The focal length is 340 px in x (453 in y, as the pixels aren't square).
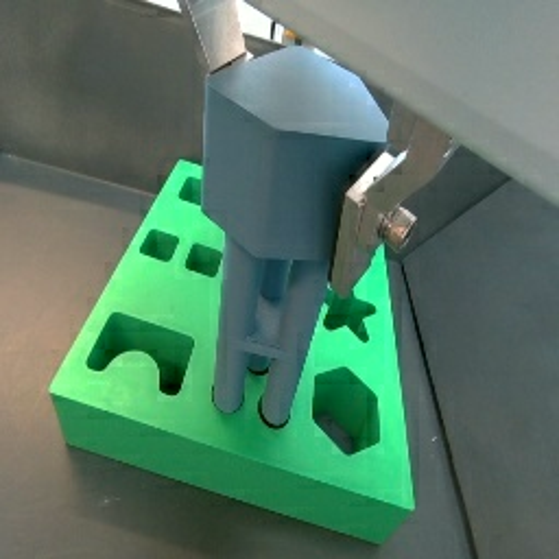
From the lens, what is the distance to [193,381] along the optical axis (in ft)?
0.741

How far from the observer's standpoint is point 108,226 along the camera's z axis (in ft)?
1.198

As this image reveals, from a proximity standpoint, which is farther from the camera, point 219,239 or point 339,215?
point 219,239

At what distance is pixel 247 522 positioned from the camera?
231 mm

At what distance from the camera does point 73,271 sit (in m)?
0.320

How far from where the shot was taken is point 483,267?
1.157 feet

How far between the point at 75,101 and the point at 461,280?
44.8cm

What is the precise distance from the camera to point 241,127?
123 mm

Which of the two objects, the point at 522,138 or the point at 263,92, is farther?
the point at 263,92

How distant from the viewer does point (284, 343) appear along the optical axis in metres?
0.177

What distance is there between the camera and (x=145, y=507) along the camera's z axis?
0.223 m

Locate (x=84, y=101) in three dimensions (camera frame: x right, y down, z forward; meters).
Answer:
(-0.210, -0.148, 0.375)

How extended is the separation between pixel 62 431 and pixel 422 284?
0.367 meters

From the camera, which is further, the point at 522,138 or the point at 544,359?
the point at 544,359

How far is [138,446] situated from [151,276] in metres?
0.098

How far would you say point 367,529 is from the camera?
0.753ft

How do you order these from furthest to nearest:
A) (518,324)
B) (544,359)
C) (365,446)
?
(518,324) → (544,359) → (365,446)

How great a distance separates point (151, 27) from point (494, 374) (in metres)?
0.412

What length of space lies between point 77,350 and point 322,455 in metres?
0.166

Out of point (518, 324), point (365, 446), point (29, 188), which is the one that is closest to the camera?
point (365, 446)

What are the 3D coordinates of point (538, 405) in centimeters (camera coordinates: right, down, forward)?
(20.7, 7.4, 26.4)

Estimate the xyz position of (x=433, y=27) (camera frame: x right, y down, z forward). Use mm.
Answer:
(31, -36, 65)

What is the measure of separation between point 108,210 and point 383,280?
0.985 feet
